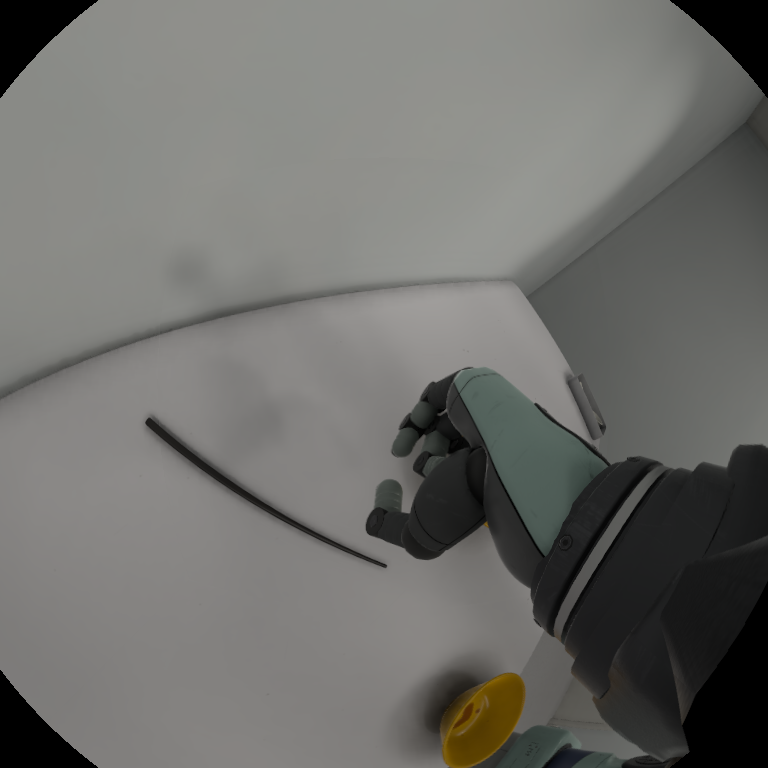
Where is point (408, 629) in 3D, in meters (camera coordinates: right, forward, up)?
(0.024, 0.208, -0.238)

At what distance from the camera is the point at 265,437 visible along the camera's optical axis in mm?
231

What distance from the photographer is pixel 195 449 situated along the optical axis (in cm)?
19.2

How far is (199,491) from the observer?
0.180 metres

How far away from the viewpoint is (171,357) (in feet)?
0.683

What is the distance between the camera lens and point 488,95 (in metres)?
0.147

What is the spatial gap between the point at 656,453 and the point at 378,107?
2071 millimetres

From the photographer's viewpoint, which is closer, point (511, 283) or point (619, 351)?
point (511, 283)

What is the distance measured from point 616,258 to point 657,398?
0.821m

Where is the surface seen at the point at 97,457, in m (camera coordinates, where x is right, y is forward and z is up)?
(-0.220, 0.138, -0.056)

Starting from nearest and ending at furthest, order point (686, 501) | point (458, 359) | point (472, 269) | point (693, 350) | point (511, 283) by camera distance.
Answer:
1. point (686, 501)
2. point (458, 359)
3. point (472, 269)
4. point (511, 283)
5. point (693, 350)

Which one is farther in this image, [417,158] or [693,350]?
[693,350]

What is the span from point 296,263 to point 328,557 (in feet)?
0.910

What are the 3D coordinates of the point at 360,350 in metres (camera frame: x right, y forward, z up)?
(-0.028, 0.337, 0.039)

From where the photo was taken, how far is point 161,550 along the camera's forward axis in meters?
0.141

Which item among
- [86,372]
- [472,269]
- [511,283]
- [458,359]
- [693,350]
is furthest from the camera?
[693,350]

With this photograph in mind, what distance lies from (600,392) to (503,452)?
1.803 metres

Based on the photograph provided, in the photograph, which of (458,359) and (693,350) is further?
(693,350)

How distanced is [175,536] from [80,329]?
181 mm

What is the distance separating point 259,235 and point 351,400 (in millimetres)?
184

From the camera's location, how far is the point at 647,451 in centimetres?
121.8

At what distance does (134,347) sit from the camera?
7.43 inches

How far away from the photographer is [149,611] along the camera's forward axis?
110 mm
